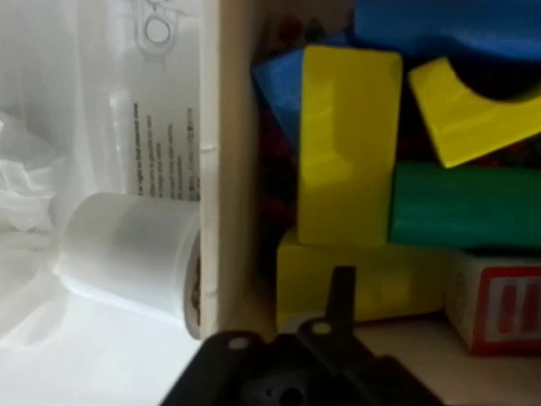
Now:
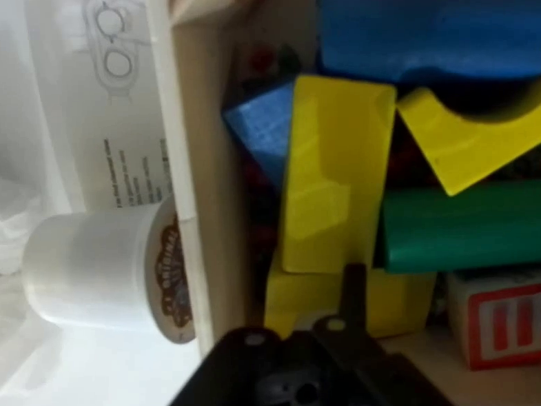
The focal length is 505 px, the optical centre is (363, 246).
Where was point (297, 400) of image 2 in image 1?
on the gripper
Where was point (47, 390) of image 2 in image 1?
[45, 356]
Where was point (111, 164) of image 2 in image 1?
[138, 129]
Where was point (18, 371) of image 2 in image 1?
[21, 325]
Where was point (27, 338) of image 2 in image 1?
[34, 294]
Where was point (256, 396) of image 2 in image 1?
on the gripper
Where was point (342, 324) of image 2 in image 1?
on the gripper
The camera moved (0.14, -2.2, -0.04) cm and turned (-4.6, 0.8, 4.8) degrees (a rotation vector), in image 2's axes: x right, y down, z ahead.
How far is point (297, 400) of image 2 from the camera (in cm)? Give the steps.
Same point in image 1: it moves with the camera, so can't triangulate
Estimated depth ≈ 11.6 cm
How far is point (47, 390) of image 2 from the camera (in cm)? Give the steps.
Same point in image 1: (45, 356)
Lens distortion: small
Corrected for the turn = (45, 356) rotated by (4.6, -0.8, -4.8) degrees = (49, 341)
Disparity in y = 341 - 390 = -49 px
Pixels from centre = 341 - 246 = 95 px
Depth = (focal length × move down - pixels from centre × move ahead) / disparity = (505 × (-2.2) - 95 × (-0.04)) / (-49) = (-1111 - (-3.8)) / (-49) = -1107.2 / (-49) = 22.6 cm
